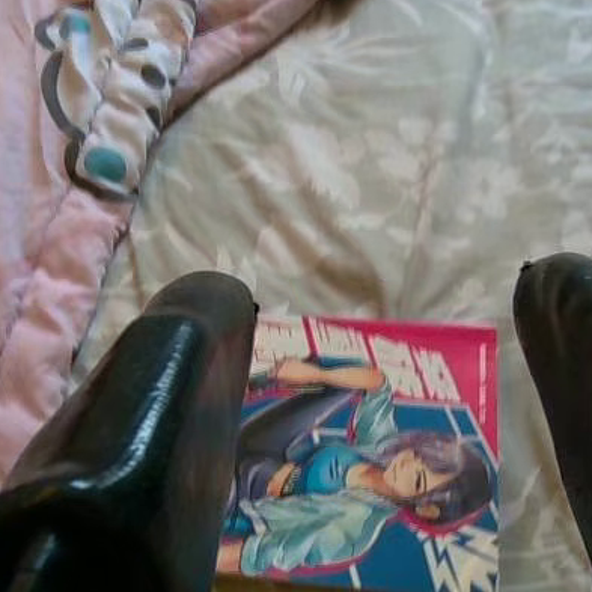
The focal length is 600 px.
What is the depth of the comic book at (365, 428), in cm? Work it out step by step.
True size ~ 14.7 cm
Edge pixels: (356, 589), (372, 321)
Size in pixels = sqrt((372 - 356)**2 + (589 - 321)**2) = 268 px
Depth = focal length * true size / size in pixels = 600 * 14.7 / 268 = 32.9 cm
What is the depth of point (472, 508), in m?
0.287
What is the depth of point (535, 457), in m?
0.318
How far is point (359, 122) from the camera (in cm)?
46.5
